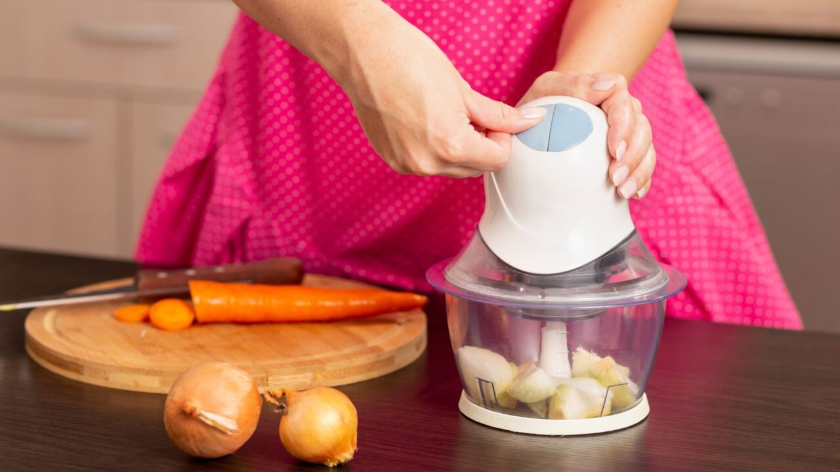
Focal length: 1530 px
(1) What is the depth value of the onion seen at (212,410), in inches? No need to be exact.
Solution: From where the picture was taken, the onion seen at (212,410) is about 37 inches away.
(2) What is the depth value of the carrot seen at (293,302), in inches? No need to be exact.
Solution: From where the picture was taken, the carrot seen at (293,302) is about 49 inches away.
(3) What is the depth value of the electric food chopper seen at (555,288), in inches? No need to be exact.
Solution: From where the picture was taken, the electric food chopper seen at (555,288) is about 39 inches away.
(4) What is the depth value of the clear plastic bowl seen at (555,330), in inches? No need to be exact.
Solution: From where the picture was taken, the clear plastic bowl seen at (555,330) is about 40 inches away.
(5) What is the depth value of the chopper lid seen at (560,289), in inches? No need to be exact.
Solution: From where the picture was taken, the chopper lid seen at (560,289) is about 39 inches away.
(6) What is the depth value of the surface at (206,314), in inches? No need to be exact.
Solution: From where the picture was taken, the surface at (206,314) is about 48 inches away.
